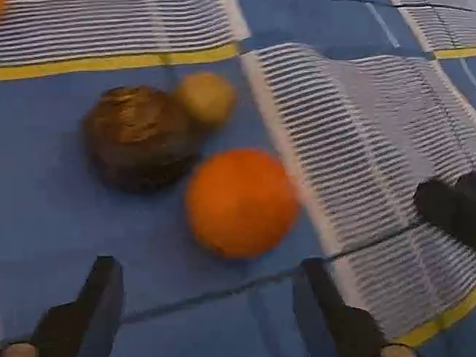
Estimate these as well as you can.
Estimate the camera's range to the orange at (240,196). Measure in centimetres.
15 cm
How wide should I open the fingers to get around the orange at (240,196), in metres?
0.04 m
